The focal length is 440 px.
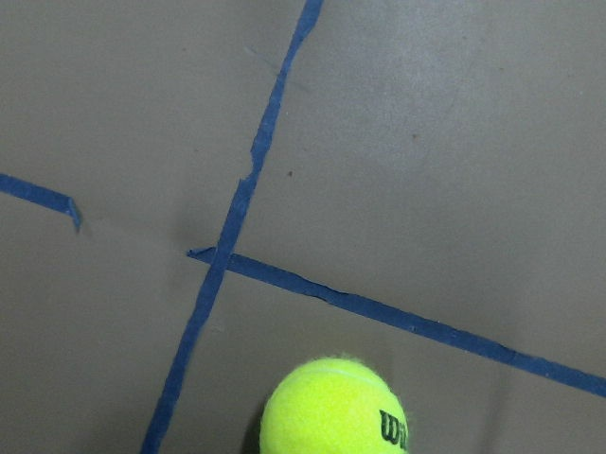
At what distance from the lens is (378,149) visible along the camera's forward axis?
25.1 cm

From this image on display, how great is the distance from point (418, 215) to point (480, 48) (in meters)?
0.106

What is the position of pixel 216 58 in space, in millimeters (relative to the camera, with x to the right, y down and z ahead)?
(-51, -98, 255)

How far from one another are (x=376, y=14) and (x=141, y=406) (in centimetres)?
25.9

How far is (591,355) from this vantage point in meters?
0.243

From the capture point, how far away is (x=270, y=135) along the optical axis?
0.251 m

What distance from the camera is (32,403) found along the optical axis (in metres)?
0.238

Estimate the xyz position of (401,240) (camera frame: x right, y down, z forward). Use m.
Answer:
(0.055, 0.009, 0.247)

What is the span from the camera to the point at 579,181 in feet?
0.823

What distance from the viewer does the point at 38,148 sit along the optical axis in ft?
0.819

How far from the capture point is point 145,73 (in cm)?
25.4

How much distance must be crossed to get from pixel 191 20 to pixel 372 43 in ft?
0.350

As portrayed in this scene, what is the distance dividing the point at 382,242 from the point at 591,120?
0.466 ft

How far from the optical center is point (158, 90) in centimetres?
25.3

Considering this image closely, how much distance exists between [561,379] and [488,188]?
0.372 feet

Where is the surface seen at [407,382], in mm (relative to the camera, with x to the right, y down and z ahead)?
(57, 86, 241)

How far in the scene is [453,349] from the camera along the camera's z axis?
24.2 centimetres

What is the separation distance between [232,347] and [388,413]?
0.093 m
